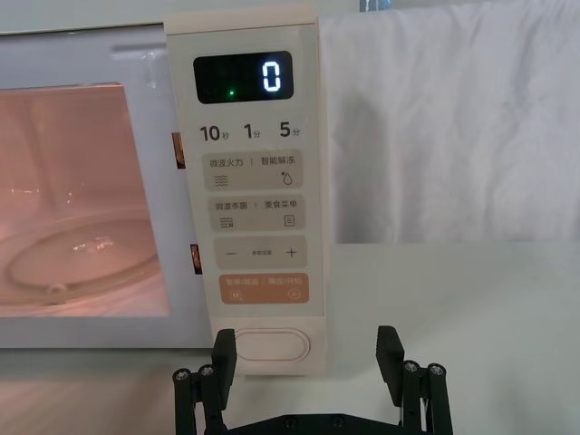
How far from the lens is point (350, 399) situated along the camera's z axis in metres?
0.257

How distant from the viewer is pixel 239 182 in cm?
21.1

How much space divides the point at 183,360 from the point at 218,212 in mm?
153

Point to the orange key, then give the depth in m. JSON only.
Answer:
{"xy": [265, 290], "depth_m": 0.236}

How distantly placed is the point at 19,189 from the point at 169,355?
0.364 metres

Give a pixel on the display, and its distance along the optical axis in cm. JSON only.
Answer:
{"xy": [243, 76], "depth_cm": 18.9}

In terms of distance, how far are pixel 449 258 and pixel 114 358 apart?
1.253ft

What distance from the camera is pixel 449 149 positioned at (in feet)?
1.718

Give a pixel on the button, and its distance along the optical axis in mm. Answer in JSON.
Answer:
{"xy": [269, 344], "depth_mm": 253}

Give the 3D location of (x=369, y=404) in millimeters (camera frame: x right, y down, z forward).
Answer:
(57, 131, 252)

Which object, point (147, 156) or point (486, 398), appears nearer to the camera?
point (147, 156)

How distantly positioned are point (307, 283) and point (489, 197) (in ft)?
1.416

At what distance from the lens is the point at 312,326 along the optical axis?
0.246 m

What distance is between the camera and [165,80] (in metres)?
0.193

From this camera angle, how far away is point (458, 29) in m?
0.469

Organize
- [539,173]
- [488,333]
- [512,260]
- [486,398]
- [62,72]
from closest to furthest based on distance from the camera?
[62,72] < [486,398] < [488,333] < [512,260] < [539,173]

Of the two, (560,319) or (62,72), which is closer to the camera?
(62,72)

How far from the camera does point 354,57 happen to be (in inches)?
19.50

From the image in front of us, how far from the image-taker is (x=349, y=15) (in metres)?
0.484

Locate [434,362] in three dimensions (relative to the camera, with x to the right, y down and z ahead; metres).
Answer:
(0.117, 0.115, 0.286)
